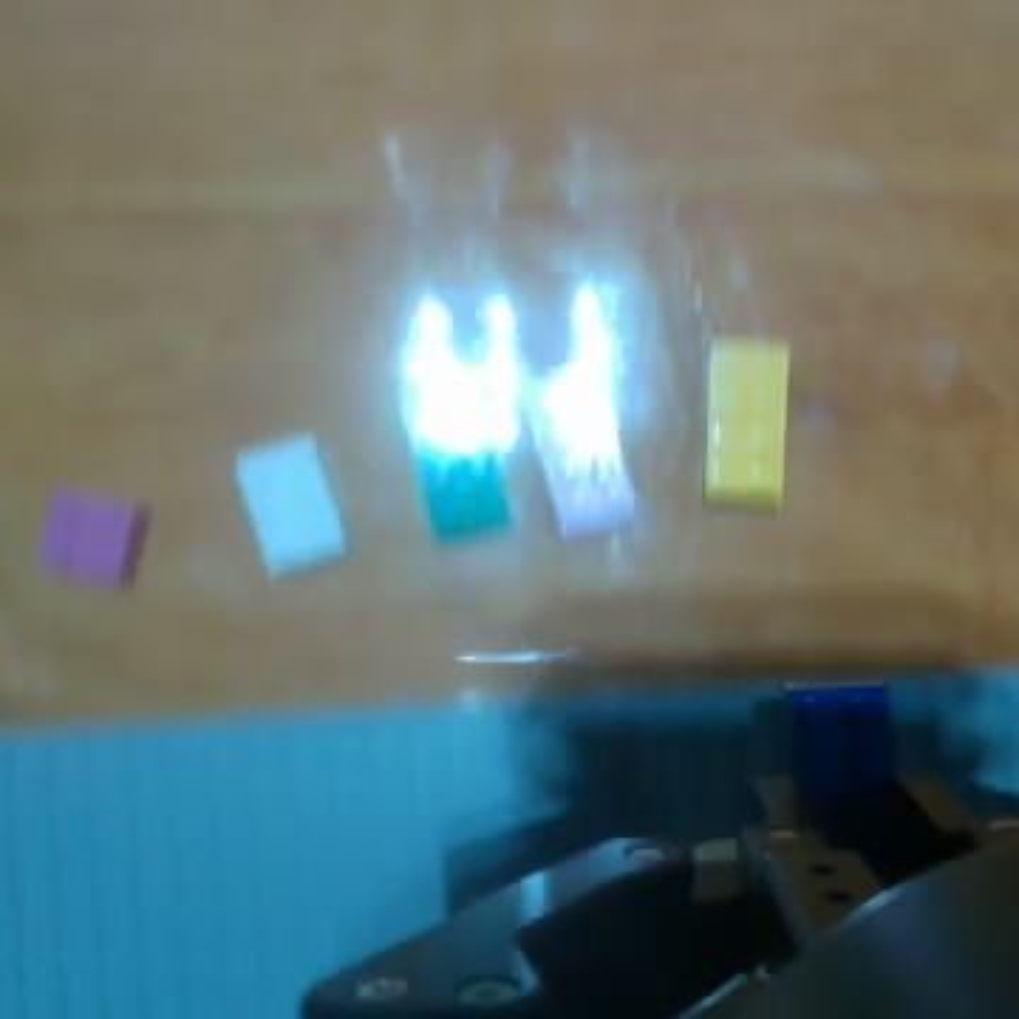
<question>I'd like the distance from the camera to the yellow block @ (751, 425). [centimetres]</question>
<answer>26.3 cm.</answer>
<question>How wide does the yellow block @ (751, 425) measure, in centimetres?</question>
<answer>1.6 cm.</answer>
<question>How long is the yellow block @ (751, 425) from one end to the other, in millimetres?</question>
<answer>35 mm.</answer>
